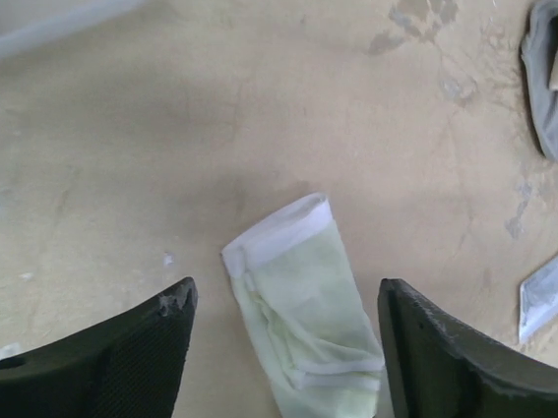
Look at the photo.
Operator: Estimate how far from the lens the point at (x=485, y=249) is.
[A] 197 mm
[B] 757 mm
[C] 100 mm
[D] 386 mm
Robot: D
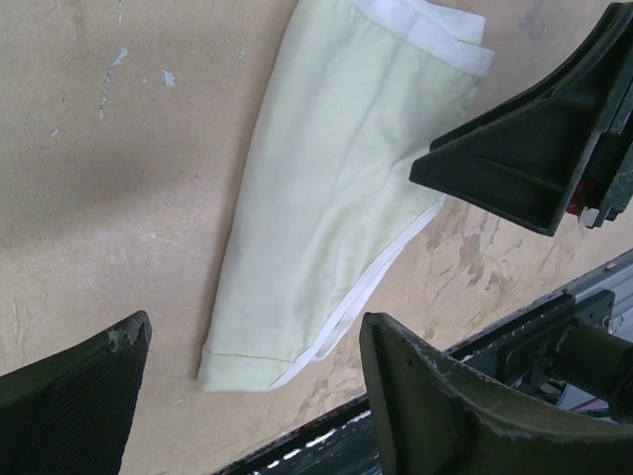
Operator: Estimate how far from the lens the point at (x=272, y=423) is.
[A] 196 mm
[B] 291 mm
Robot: B
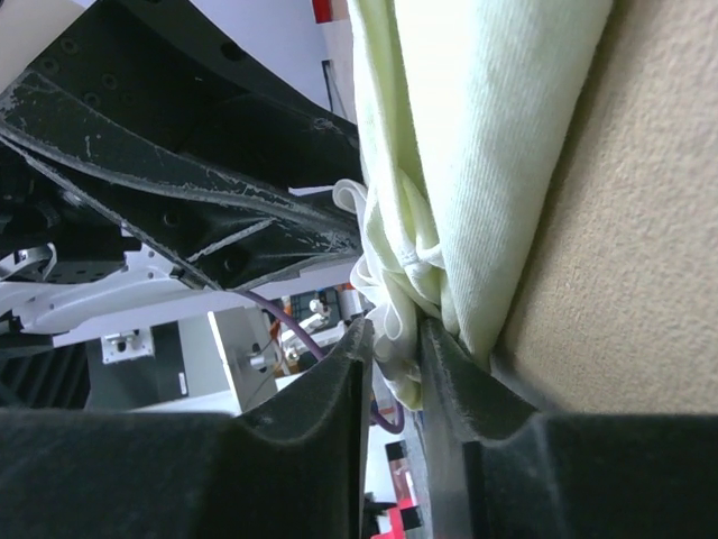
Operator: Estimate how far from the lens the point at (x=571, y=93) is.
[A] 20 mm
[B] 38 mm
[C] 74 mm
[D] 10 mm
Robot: C
